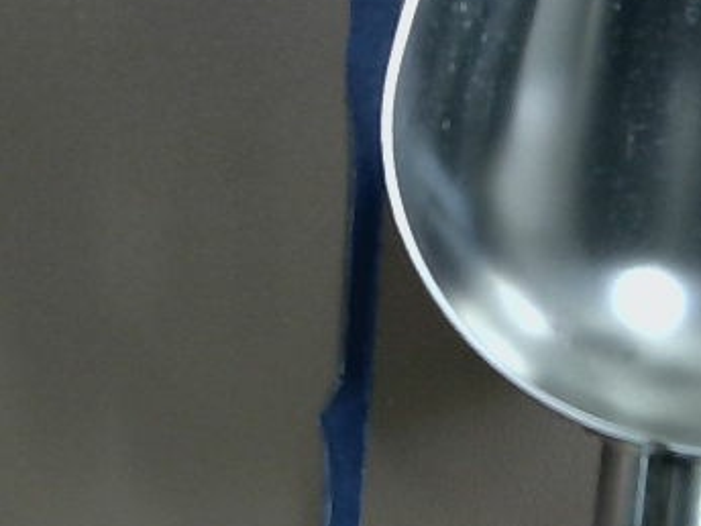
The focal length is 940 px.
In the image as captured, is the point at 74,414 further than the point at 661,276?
Yes

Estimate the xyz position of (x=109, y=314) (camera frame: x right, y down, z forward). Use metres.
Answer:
(-0.046, 0.010, 0.186)

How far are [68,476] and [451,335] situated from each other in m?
0.08

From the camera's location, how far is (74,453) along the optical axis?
187mm

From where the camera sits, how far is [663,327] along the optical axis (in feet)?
0.53

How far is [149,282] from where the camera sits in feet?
0.61

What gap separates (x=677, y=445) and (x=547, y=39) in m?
0.07

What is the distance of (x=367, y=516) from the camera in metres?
0.18

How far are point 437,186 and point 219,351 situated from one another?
5.6 centimetres

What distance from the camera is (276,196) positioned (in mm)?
184

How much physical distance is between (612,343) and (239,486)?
0.08m

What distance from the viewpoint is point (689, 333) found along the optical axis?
16.1 centimetres

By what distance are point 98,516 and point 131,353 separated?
3.2cm

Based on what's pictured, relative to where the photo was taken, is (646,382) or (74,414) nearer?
(646,382)

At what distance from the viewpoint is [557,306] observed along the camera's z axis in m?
0.16

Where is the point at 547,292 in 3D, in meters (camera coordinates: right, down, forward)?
(0.034, 0.005, 0.160)

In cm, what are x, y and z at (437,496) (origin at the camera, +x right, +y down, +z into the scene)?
(1.7, 4.5, 18.3)

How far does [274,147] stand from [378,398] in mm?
53

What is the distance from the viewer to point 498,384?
0.18m

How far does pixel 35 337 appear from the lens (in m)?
0.19

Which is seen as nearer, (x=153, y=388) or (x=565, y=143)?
(x=565, y=143)
